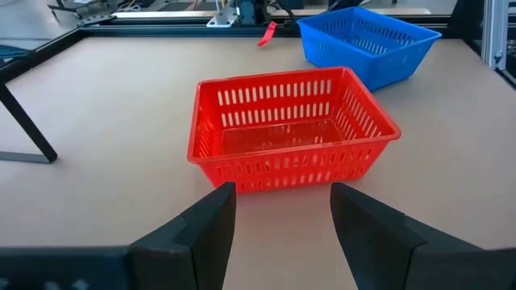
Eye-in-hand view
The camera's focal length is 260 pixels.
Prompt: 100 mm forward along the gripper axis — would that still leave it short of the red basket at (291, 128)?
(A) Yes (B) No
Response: A

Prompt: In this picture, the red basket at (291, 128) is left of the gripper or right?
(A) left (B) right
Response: B

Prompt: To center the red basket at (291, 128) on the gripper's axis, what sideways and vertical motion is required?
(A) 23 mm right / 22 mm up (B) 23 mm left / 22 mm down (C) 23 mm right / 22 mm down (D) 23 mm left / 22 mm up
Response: C

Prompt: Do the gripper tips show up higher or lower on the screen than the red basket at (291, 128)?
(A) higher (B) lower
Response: B

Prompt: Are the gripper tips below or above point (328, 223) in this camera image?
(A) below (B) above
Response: B

